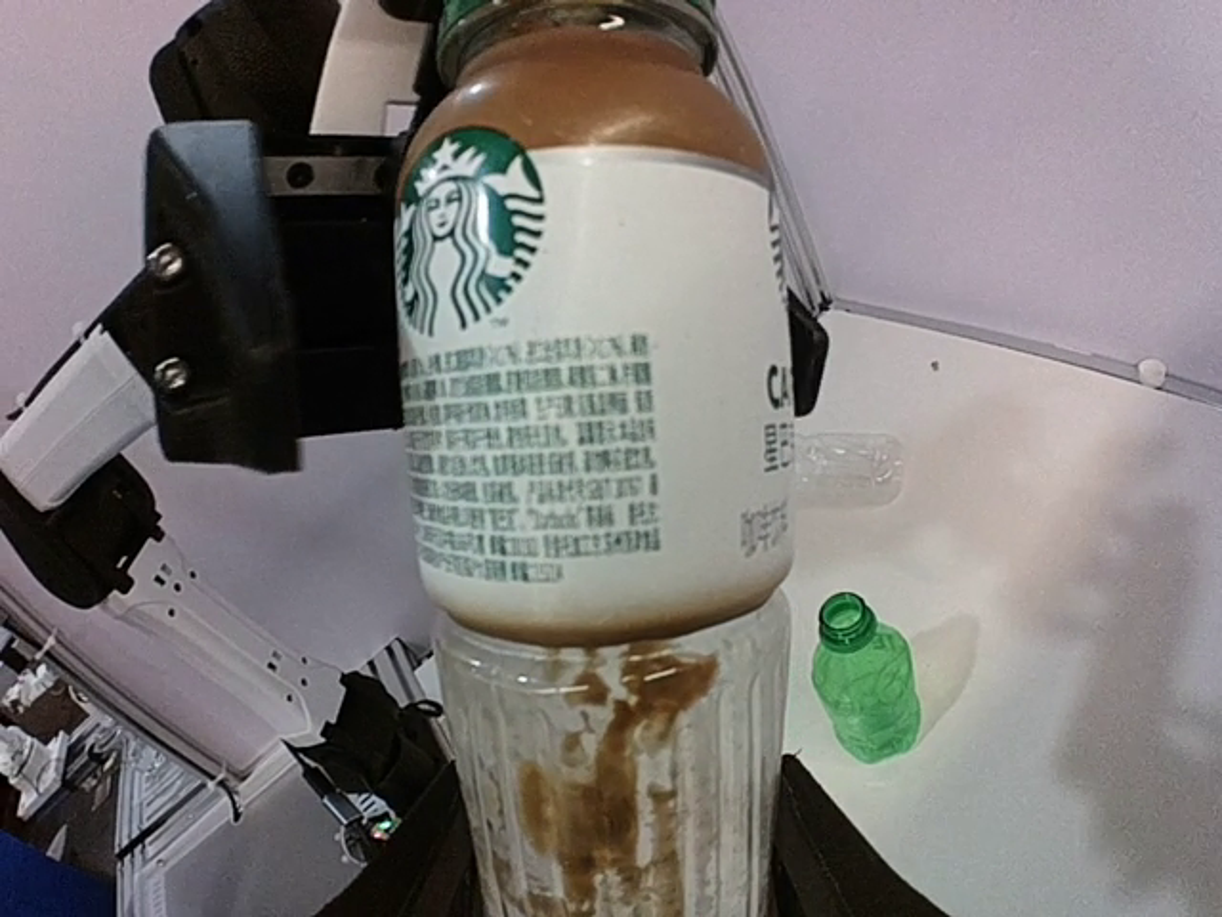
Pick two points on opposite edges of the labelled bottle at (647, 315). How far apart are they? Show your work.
Real span ≈ 4.3 cm
Edges: (401, 330), (784, 307)
Span in the image = √((784 − 401)² + (330 − 307)²) = 384 px
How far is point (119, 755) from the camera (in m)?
0.82
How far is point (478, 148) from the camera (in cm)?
6.2
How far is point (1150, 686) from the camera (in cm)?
31.6
